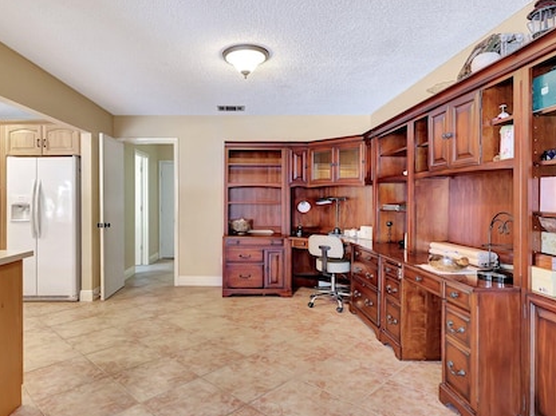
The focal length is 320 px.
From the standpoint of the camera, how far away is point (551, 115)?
6.18 ft

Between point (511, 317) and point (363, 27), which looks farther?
point (363, 27)

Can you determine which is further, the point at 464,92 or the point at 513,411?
the point at 464,92

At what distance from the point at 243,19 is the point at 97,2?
0.96 m

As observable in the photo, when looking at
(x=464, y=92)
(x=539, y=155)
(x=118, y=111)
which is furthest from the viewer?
(x=118, y=111)

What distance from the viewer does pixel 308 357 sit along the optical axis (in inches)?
107

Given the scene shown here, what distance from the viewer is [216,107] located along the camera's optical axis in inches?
171

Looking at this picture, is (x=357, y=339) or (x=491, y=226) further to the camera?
(x=357, y=339)

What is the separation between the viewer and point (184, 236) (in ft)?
15.6

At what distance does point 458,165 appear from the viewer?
243cm

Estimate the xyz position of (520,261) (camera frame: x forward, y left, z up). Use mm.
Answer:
(1928, -1297, -292)

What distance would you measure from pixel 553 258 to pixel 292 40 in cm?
220

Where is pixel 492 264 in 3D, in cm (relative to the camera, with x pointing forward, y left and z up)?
(242, -145, -39)

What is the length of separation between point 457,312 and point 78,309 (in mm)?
3839

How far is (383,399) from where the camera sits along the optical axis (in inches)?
86.6

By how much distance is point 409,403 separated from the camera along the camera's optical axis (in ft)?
7.15

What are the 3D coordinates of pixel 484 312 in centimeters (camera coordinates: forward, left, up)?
(192, -111, -57)

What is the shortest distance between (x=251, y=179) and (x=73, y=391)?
3334mm

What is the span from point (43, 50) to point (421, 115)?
3237 mm

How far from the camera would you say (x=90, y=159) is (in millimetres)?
3943

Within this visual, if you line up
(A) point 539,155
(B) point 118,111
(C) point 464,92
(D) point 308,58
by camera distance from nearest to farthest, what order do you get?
1. (A) point 539,155
2. (C) point 464,92
3. (D) point 308,58
4. (B) point 118,111

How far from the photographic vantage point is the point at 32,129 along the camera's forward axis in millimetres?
3774

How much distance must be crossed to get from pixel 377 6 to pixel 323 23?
367 millimetres
